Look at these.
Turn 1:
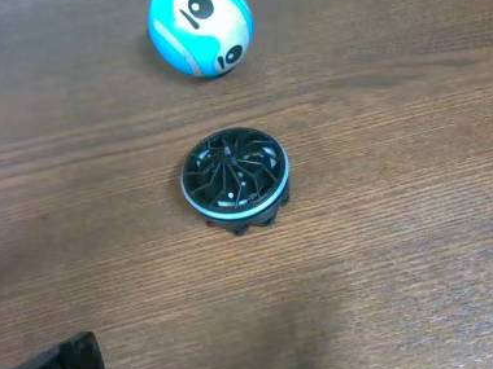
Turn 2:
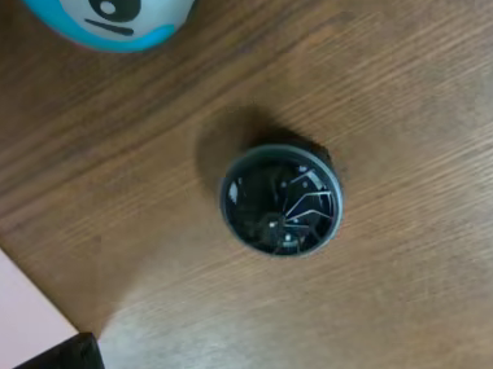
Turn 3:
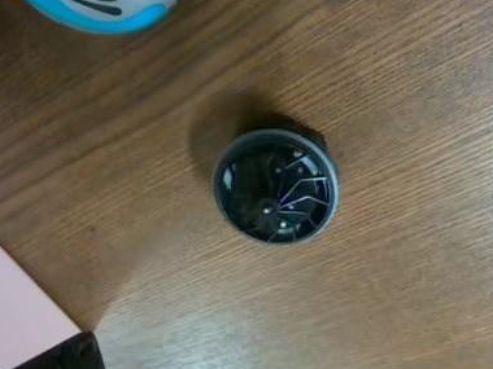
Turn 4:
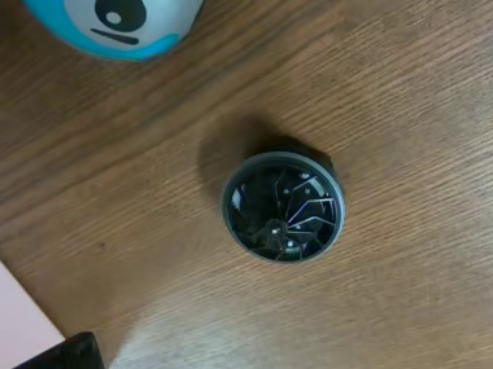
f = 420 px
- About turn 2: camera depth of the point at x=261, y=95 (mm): 183
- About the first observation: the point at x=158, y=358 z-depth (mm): 189
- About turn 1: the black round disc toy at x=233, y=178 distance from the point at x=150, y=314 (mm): 74
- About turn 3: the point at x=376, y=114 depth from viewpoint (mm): 174
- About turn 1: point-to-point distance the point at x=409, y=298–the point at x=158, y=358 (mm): 114
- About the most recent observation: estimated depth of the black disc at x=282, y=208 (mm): 173
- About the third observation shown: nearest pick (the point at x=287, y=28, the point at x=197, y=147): point at x=287, y=28
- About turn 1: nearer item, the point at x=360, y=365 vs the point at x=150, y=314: point at x=360, y=365
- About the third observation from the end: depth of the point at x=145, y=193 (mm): 218
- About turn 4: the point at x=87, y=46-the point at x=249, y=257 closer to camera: point at x=87, y=46
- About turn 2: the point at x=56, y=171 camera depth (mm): 225
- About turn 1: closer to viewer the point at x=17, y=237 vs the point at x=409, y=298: point at x=409, y=298
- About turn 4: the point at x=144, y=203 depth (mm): 221
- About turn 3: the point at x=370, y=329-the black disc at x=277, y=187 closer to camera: black disc at x=277, y=187
